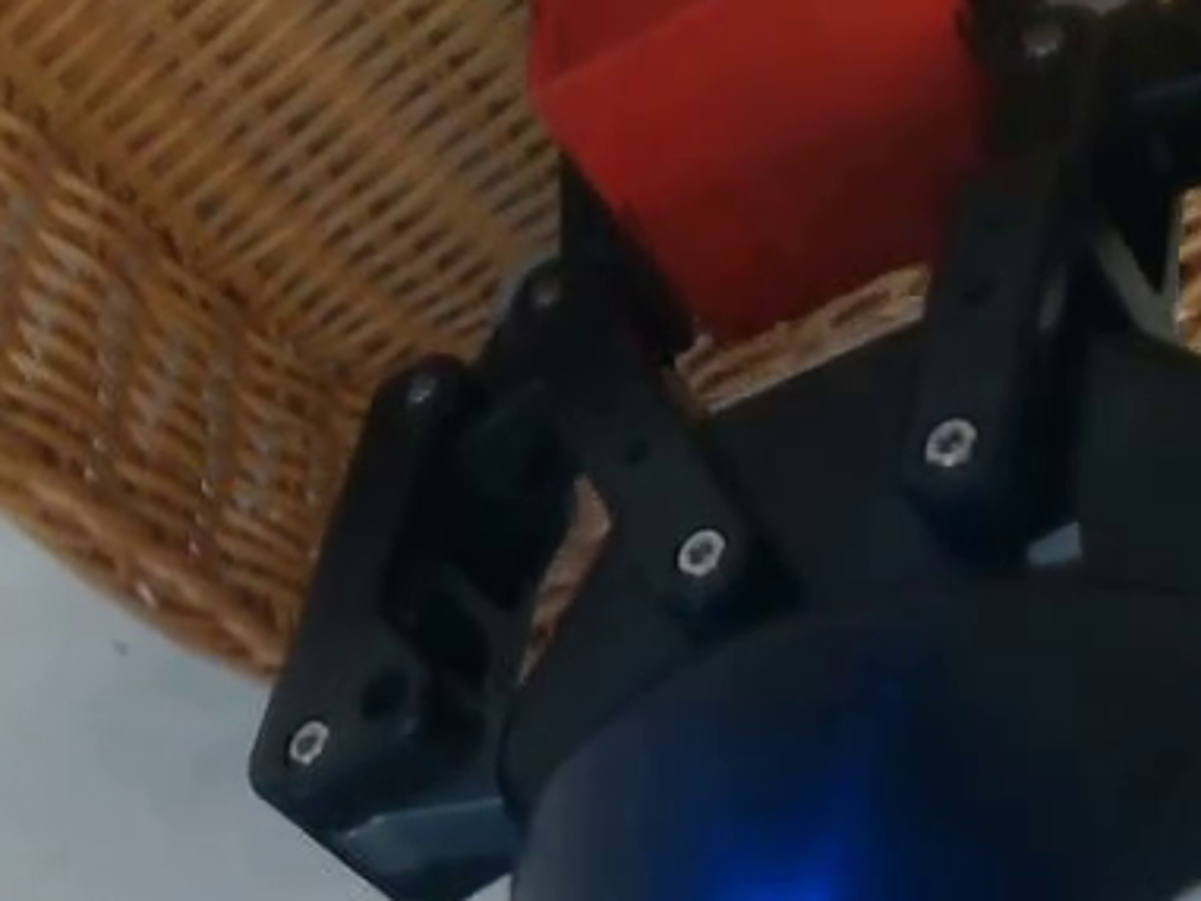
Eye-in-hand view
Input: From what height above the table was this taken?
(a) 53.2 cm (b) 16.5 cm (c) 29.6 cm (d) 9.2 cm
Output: (c) 29.6 cm
